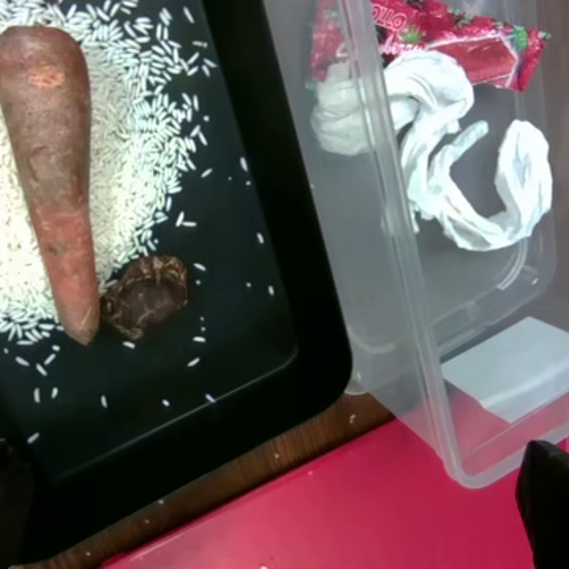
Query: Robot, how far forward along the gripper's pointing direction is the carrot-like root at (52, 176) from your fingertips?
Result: 12.0cm.
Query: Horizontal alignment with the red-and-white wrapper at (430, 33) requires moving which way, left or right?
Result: Right.
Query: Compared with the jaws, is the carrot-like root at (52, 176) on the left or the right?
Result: Left.
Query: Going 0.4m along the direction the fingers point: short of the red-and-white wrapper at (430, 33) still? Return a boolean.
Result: False
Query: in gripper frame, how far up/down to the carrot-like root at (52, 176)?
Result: Up 2.5cm.
